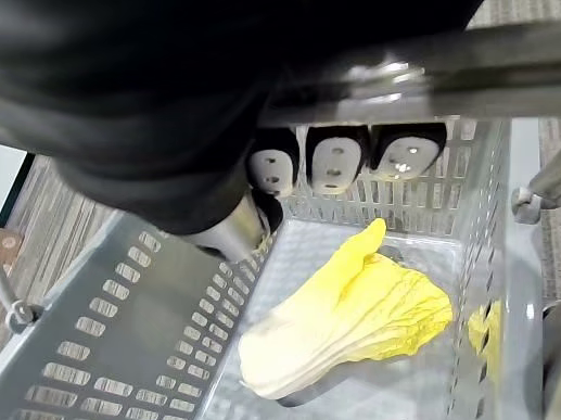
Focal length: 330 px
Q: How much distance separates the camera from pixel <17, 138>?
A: Approximately 5.7 centimetres.
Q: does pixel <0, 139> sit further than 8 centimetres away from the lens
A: Yes
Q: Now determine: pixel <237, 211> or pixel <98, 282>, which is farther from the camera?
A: That would be pixel <98, 282>.
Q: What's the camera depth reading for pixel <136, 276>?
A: I'd say 24.6 centimetres.
